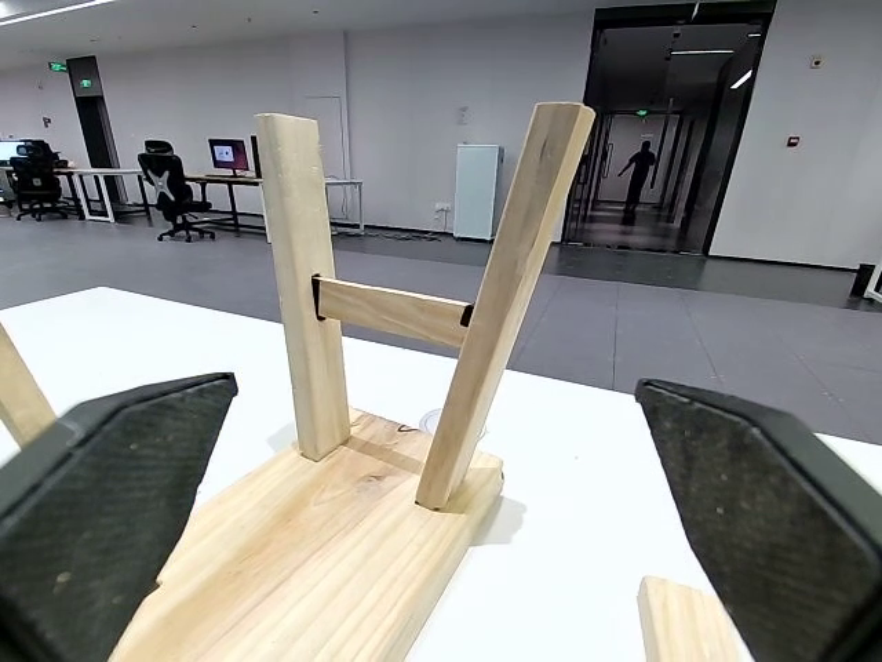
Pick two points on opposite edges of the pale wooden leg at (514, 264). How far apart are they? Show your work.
Physical size: about 21.4 cm
Edge pixels: (433, 507), (568, 103)
Size in the image = sqrt((568 - 433)^2 + (507 - 103)^2) = 426 px
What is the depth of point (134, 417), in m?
0.063
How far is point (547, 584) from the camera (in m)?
0.229
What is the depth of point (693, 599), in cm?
20.4
